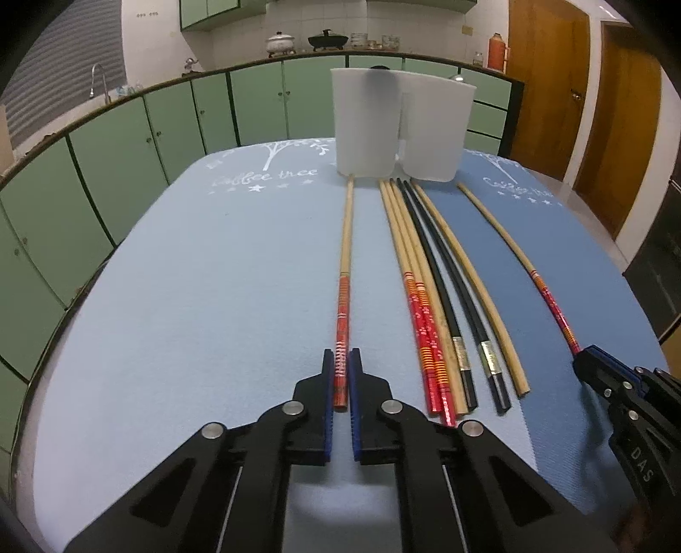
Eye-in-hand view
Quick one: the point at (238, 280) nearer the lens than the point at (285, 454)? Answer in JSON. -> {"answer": false}
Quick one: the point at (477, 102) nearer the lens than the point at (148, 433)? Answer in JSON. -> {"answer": false}
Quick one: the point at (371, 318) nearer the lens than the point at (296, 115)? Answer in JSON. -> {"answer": true}
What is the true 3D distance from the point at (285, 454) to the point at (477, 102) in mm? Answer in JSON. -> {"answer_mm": 1944}
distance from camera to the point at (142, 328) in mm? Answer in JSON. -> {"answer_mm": 138}
